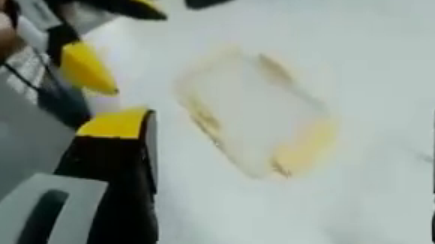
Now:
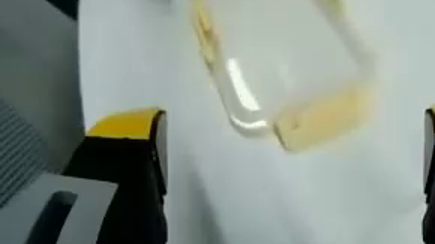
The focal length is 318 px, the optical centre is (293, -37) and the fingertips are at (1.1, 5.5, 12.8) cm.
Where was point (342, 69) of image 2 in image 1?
[308, 117]
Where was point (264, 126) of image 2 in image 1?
[267, 167]
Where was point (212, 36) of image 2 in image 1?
[214, 120]
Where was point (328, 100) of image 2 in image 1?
[305, 138]
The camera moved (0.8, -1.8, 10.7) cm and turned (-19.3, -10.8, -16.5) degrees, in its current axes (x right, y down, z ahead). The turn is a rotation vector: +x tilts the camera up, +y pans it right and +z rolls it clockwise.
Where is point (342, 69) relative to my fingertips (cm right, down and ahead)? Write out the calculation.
In image 1: (308, 117)
Lens distortion: too large to triangulate
Estimated depth ≈ 21.9 cm
Right of the camera ≈ 3.6 cm
Down from the camera ≈ 7.7 cm
From the fingertips = (right, down, depth) - fingertips = (3.6, 7.7, 21.9) - (1.1, 5.5, 12.8) = (2.5, 2.2, 9.1) cm
Between the fingers? no
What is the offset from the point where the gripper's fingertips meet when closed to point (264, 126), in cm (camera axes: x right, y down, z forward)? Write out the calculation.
In image 1: (267, 167)
Lens distortion: too large to triangulate
Estimated depth ≈ 18.4 cm
Right of the camera ≈ -1.8 cm
Down from the camera ≈ 10.5 cm
From the fingertips = (right, down, depth) - fingertips = (-1.8, 10.5, 18.4) - (1.1, 5.5, 12.8) = (-2.9, 5.0, 5.6) cm
Between the fingers? no
